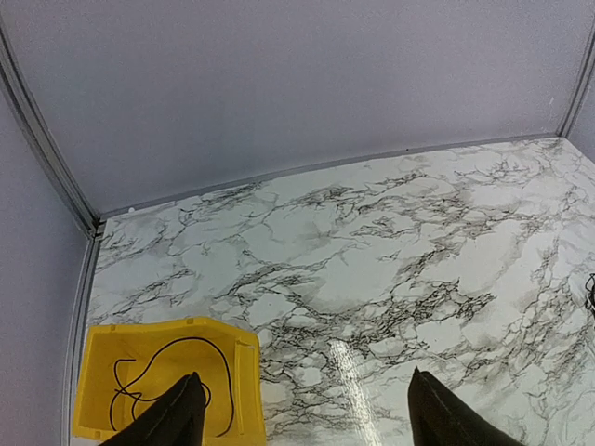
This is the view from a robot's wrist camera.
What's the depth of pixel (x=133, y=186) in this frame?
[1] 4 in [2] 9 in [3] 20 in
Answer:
3
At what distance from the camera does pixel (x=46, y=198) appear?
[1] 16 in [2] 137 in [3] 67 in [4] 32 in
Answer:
1
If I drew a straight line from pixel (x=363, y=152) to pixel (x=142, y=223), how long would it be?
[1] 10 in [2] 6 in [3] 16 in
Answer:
3
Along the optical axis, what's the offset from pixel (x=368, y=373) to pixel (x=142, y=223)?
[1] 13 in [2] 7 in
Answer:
2
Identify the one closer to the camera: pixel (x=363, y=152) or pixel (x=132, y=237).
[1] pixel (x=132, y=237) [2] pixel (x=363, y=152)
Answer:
1
